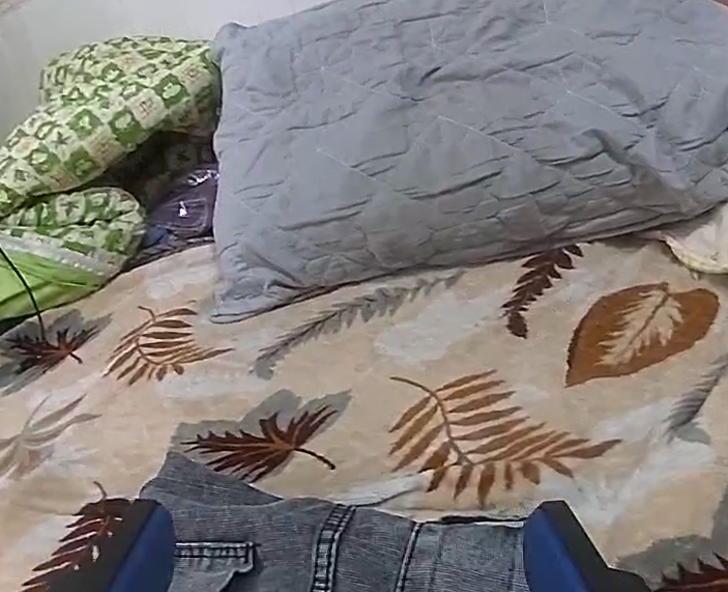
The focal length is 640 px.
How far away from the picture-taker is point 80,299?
773 millimetres

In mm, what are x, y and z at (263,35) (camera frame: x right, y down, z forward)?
(-125, -334, 760)

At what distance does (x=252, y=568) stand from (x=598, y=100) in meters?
0.513

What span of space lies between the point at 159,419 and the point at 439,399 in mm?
250

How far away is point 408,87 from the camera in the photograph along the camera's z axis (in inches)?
25.96

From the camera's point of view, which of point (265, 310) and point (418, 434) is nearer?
point (418, 434)

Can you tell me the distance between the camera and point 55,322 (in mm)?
745

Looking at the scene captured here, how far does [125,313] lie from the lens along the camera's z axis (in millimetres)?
749

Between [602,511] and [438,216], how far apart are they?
13.56 inches

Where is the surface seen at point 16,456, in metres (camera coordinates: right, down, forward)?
(-0.340, 0.153, 0.541)

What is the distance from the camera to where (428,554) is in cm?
29.6

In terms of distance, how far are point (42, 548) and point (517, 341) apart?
1.384 feet

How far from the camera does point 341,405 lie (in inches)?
20.01

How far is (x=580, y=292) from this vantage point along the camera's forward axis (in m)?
0.564

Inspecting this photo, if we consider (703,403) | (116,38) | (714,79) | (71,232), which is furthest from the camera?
(116,38)

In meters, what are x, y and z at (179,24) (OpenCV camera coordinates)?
(-0.320, -0.485, 1.021)

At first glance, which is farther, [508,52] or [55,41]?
[55,41]

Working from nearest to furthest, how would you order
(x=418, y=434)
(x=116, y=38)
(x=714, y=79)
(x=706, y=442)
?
(x=706, y=442) < (x=418, y=434) < (x=714, y=79) < (x=116, y=38)

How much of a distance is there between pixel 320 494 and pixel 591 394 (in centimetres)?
21.1

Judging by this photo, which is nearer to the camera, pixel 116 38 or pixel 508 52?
pixel 508 52

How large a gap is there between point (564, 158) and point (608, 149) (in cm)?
4.3

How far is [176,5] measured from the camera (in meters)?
1.003

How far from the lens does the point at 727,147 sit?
0.518 m
